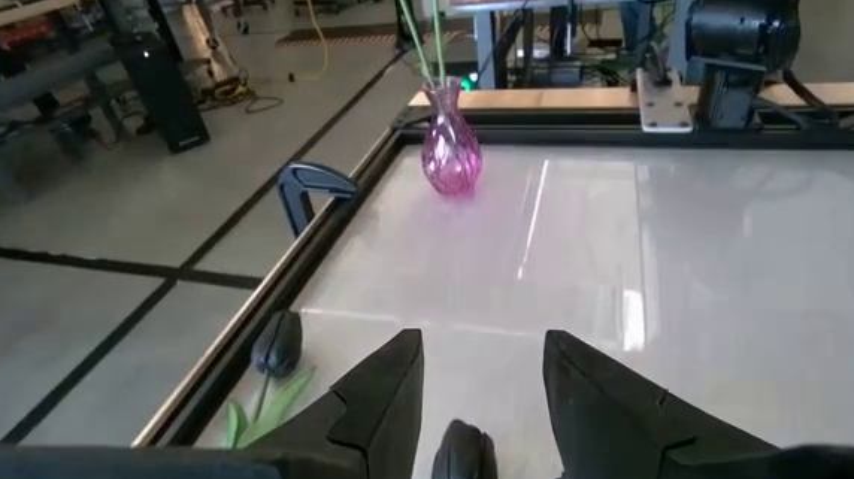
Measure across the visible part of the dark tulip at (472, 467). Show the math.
Physical size ≈ 3.3 cm
Edge pixels: (434, 464), (496, 470)
Size in pixels = √((496 - 434)² + (470 - 464)²) = 62 px
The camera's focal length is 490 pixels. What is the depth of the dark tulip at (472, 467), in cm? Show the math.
Depth = focal length · physical size / size in pixels = 490 · 3.3 / 62 = 26.1 cm
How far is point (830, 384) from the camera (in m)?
0.28
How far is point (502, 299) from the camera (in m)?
0.38
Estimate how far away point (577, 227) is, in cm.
43.3
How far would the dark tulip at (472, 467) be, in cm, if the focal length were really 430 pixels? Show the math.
Depth = focal length · physical size / size in pixels = 430 · 3.3 / 62 = 22.9 cm
